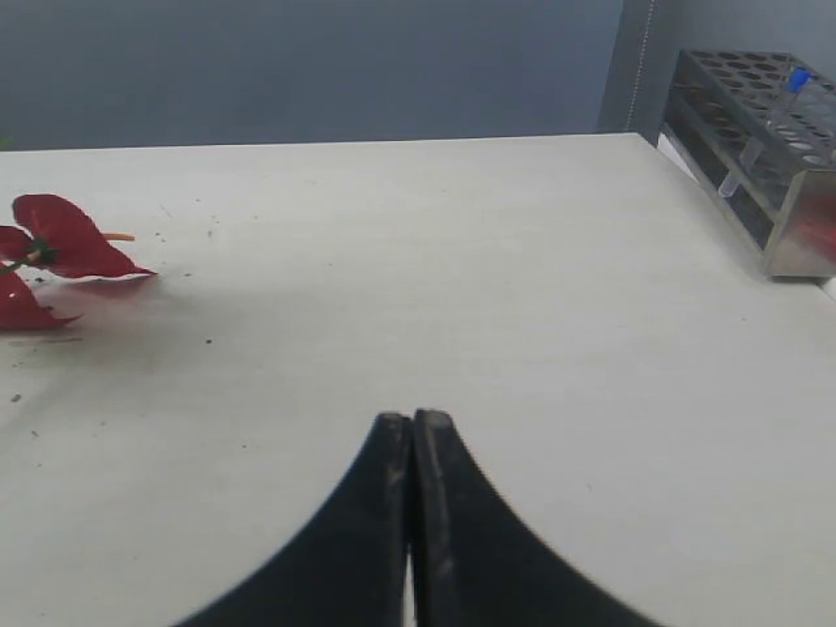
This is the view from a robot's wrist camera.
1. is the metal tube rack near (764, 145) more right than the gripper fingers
Yes.
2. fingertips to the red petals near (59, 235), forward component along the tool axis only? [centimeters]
About 28.7 centimeters, forward only.
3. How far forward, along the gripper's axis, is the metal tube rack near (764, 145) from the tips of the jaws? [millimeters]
It's 364 millimeters.
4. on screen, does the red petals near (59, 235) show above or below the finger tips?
In the shot, the red petals near (59, 235) is above the finger tips.
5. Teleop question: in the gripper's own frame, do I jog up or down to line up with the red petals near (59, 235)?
It's down.
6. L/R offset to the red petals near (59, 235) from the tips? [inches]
From here, 8.5 inches to the left.
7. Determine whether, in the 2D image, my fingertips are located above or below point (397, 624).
In the 2D image, the fingertips are above point (397, 624).
